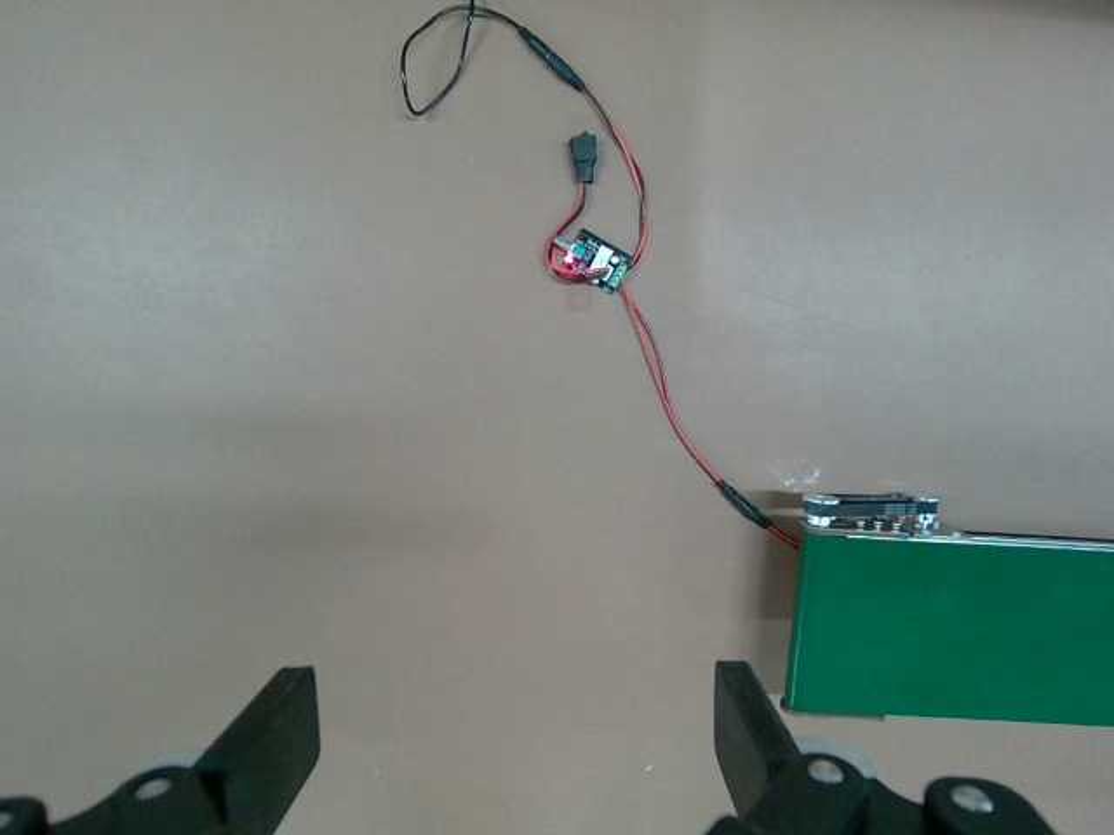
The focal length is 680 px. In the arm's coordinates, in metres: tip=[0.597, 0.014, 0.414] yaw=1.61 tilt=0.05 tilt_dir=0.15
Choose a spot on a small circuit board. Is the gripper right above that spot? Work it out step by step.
Small circuit board: at (589, 253)
Going straight down, the gripper lands at: (548, 429)
Error right in the picture ≈ 0.037 m
Error up in the picture ≈ 0.147 m
Picture right, in the arm's axes = (cos(yaw), sin(yaw)) = (cos(1.61), sin(1.61)) = (-0.039, 0.999)
Picture up, in the arm's axes = (-sin(yaw), cos(yaw)) = (-0.999, -0.039)
Move = error right × picture right + error up × picture up = 0.037 × (-0.039, 0.999) + 0.147 × (-0.999, -0.039) = (-0.148, 0.031) m
Target = tip + move = (0.597, 0.014) + (-0.148, 0.031) = (0.449, 0.045) m
Length of the move = √((-0.148)² + 0.031²) = 0.151 m
Lined up (within 0.02 m)? 0.151 ≥ 0.02, so no
